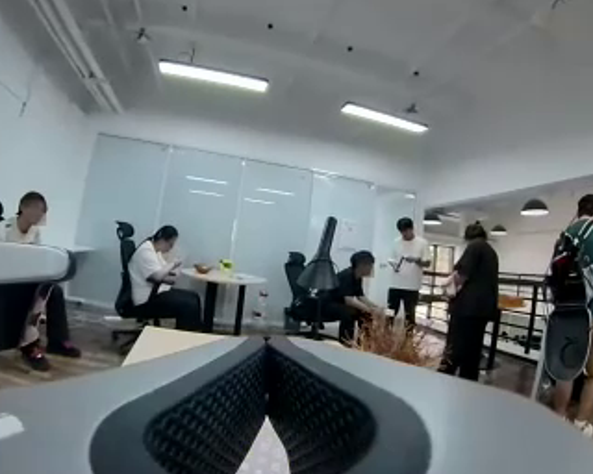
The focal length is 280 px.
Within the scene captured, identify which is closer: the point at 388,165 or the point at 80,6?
the point at 80,6

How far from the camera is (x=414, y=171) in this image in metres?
4.67

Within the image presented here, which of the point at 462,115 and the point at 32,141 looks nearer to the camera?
the point at 32,141

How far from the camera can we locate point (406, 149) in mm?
4645

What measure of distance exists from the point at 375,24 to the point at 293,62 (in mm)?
1078

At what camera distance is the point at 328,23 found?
8.660ft

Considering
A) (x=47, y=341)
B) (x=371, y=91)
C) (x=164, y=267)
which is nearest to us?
(x=47, y=341)

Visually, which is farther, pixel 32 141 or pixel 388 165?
pixel 388 165

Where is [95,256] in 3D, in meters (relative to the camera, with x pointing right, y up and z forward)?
(-2.562, -0.327, 3.116)

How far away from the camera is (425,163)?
15.522 ft

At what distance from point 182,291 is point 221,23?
307.5cm

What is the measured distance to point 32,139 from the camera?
2.03 meters

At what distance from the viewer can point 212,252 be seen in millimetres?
3623

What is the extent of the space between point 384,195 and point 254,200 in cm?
212.6

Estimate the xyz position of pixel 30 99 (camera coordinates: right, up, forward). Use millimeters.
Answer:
(-2638, 1282, 1852)

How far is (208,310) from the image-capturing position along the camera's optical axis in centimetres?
321.5

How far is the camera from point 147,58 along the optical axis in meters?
3.01

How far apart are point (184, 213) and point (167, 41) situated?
89.75 inches

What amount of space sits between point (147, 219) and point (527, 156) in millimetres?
4949

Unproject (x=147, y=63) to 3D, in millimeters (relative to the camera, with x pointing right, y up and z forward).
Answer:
(-2088, 2396, 3127)

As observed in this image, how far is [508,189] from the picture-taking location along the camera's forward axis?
10.662 feet

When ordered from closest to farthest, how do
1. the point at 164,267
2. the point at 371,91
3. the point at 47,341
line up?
the point at 47,341
the point at 164,267
the point at 371,91

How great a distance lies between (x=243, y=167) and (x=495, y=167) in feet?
11.59
